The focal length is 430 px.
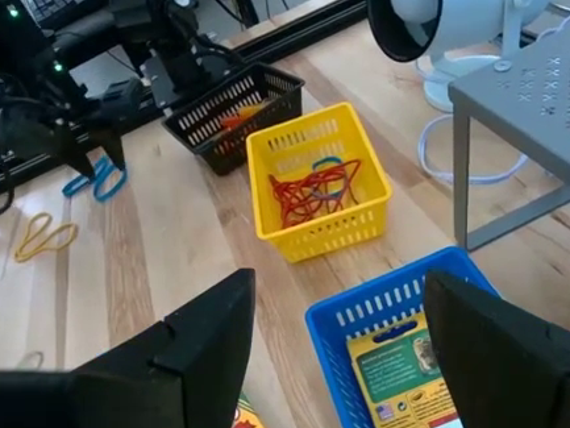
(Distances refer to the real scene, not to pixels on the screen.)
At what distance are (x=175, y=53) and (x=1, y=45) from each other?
0.863 ft

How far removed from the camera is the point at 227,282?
0.315 feet

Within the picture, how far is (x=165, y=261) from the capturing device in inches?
17.68

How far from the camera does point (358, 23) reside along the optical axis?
2.289 ft

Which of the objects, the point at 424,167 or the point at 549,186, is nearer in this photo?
the point at 549,186

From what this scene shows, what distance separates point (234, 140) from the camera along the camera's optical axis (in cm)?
49.5

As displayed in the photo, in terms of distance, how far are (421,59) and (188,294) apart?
1.342 ft

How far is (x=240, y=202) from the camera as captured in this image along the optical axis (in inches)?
18.80

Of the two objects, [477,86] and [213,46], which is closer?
[477,86]

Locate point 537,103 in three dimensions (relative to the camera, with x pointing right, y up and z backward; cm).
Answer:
(12.7, 5.6, -21.0)

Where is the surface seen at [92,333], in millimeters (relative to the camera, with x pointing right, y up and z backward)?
(-182, -114, -411)

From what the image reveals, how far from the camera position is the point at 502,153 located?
1.324ft

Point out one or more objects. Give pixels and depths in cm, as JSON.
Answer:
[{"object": "yellow-and-green crayon box", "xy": [412, 382], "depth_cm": 26.5}, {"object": "blue plastic basket", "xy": [385, 319], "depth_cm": 29.9}]

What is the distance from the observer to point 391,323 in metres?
0.30

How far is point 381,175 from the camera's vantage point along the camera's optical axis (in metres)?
0.35

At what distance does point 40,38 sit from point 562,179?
460mm

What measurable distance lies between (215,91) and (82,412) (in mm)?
561

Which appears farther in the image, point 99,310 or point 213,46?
point 213,46
